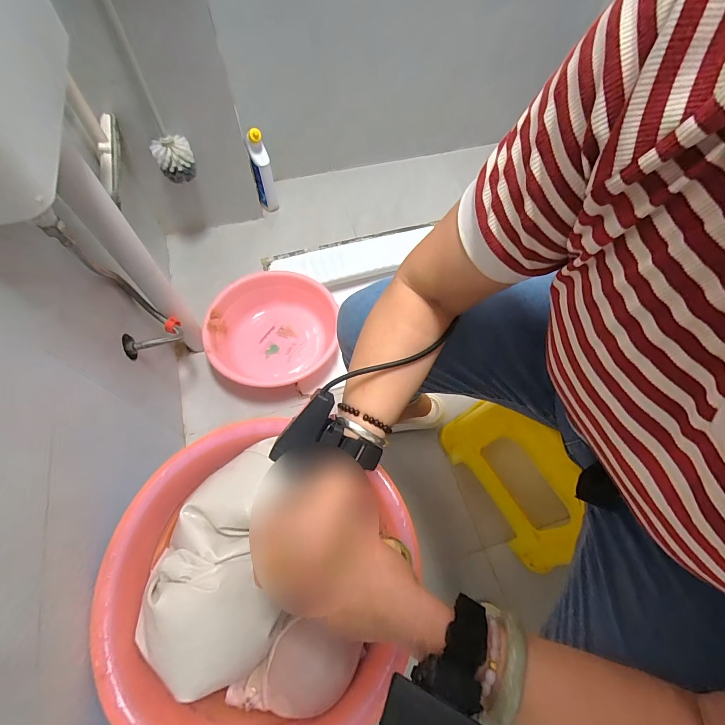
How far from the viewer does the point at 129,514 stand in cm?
42.9

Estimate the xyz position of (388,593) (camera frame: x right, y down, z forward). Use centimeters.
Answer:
(2.0, 17.5, 27.0)

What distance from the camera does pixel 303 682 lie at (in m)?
0.384

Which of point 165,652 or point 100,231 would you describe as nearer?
point 165,652

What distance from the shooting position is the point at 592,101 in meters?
0.165

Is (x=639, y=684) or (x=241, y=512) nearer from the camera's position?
(x=639, y=684)

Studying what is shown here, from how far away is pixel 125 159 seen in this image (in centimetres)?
80.8

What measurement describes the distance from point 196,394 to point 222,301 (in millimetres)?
225

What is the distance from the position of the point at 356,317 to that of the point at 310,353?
511 mm

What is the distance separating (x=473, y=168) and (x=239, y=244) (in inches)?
31.02

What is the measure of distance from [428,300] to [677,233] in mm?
172

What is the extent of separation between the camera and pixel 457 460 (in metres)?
0.744

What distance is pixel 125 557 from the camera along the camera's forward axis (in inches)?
16.31

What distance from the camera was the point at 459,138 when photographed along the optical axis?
119.3cm

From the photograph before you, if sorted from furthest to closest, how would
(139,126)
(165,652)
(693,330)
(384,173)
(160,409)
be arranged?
(384,173), (139,126), (160,409), (165,652), (693,330)

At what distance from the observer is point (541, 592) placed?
67.6 cm

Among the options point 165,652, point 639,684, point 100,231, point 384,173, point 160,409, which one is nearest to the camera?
point 639,684

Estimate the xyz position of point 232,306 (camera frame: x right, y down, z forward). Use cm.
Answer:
(-31.1, -13.4, 85.7)

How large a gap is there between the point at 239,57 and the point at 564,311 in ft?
3.412

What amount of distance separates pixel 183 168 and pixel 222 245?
247 mm

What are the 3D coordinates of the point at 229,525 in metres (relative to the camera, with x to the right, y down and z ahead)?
(-0.157, 0.193, 0.423)

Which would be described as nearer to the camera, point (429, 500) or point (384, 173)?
point (429, 500)

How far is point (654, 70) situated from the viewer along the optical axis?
0.141 meters
